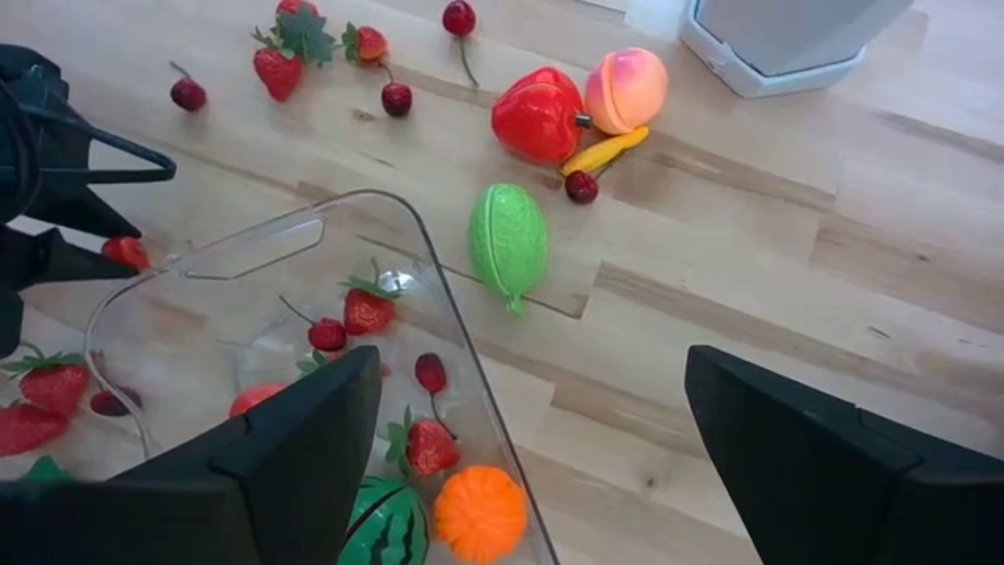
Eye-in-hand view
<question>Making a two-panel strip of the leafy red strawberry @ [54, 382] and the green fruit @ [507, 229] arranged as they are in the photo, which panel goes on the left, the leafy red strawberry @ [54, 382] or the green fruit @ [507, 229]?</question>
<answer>the leafy red strawberry</answer>
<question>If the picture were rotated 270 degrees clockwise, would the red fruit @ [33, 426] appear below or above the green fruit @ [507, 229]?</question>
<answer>below</answer>
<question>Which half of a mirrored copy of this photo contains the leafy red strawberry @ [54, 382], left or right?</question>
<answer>right</answer>
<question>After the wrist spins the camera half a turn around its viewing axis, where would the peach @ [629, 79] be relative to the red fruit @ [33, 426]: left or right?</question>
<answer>left</answer>
